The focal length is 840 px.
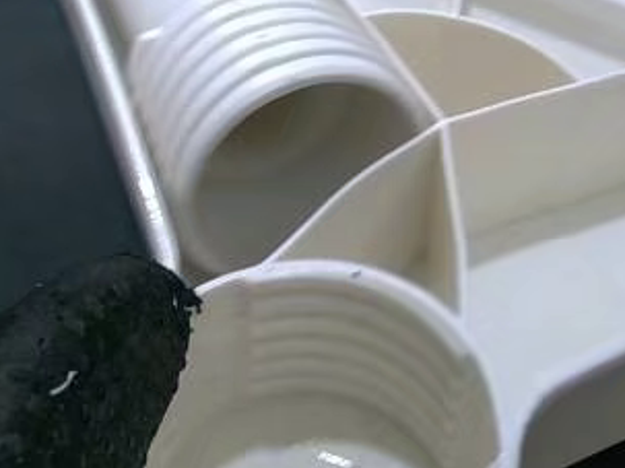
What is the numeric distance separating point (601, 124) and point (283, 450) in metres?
0.091

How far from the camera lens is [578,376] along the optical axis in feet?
0.392

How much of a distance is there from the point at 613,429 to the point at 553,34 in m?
0.130

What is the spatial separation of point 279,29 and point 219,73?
0.041 ft

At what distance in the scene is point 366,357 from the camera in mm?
128

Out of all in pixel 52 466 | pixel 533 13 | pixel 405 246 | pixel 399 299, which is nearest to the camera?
pixel 52 466

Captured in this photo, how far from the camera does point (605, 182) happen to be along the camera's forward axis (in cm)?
17.9

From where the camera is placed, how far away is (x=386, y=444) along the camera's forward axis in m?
0.133

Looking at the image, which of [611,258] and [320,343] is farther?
[611,258]

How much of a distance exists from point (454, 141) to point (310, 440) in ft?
0.190

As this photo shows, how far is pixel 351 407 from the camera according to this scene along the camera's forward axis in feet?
0.439

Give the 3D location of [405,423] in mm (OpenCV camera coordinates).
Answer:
(15, 30, 132)

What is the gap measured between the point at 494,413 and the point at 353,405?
0.96 inches

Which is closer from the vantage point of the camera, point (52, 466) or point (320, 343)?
point (52, 466)

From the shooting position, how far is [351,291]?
0.121m

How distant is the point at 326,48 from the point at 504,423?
0.065 metres

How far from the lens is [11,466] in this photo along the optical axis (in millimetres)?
66

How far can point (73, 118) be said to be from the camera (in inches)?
7.66

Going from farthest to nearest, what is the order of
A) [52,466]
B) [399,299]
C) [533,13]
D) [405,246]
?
[533,13] → [405,246] → [399,299] → [52,466]

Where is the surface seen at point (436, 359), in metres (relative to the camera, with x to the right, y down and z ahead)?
(0.019, 0.019, 0.123)

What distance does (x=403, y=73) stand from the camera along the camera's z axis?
0.146m

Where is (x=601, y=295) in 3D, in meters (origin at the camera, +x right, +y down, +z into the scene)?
(0.059, 0.012, 0.165)
